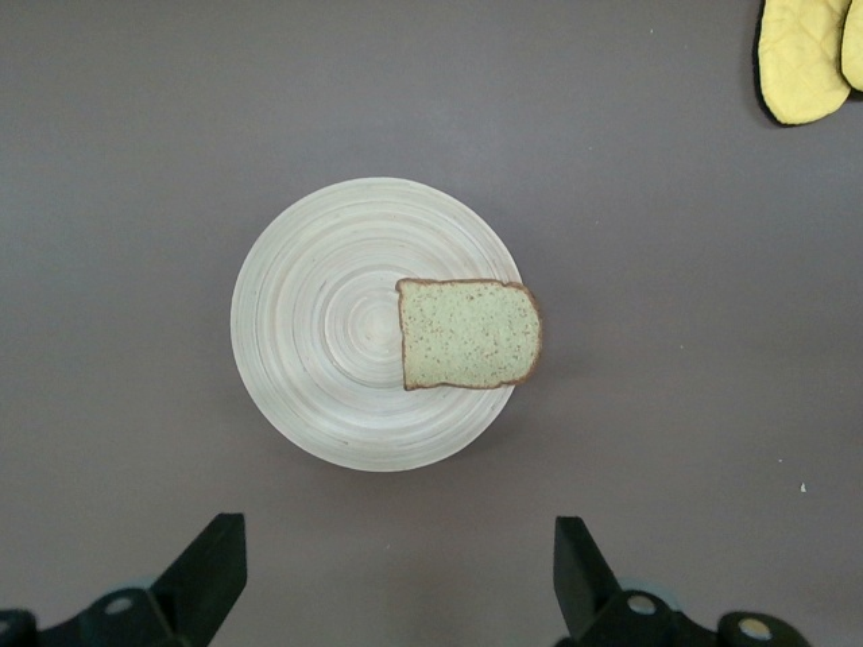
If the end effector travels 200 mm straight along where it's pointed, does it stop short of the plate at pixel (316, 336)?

Yes.

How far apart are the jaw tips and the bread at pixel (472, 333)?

14.3 in.

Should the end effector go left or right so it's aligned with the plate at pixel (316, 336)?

Left.

